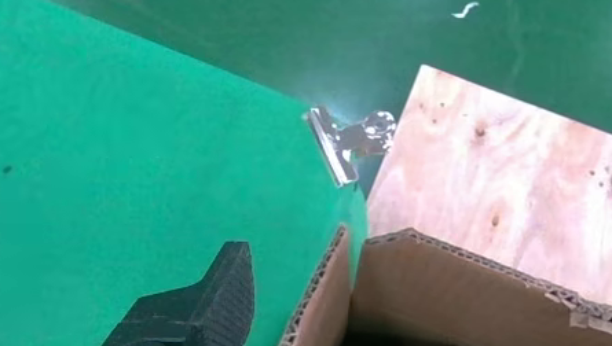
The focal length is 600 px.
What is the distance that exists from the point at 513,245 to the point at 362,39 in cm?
23.6

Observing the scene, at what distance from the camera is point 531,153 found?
0.51m

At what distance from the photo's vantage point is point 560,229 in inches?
19.10

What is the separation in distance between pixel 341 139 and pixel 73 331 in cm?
26.5

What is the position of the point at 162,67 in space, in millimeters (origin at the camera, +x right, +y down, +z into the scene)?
(-122, -91, 566)

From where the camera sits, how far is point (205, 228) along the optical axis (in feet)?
1.69

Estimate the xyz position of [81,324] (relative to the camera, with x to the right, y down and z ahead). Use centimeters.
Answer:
(-17.3, 12.0, 49.6)

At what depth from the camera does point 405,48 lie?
0.56m

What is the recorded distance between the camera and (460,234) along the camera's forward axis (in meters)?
0.49

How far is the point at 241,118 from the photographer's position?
54.7 cm

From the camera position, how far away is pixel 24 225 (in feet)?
1.73

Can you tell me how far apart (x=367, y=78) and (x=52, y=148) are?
0.28 meters

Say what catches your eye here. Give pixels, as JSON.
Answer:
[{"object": "carton wall", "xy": [483, 306]}]

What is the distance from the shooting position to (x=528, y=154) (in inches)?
19.99

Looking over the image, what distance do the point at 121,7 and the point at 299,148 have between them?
213mm
